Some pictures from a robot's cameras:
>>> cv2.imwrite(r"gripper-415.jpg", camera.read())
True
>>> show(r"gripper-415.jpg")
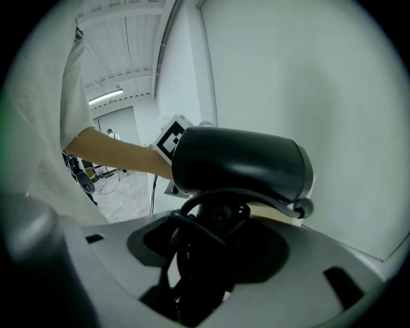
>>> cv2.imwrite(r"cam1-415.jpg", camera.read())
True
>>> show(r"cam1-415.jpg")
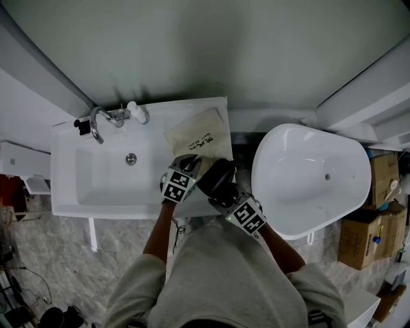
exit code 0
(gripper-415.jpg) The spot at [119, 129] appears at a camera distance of 342 cm.
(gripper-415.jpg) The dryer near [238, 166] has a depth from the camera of 8 cm.
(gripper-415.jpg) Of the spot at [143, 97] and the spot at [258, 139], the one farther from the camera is the spot at [143, 97].
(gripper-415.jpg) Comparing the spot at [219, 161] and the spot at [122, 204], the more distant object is the spot at [122, 204].
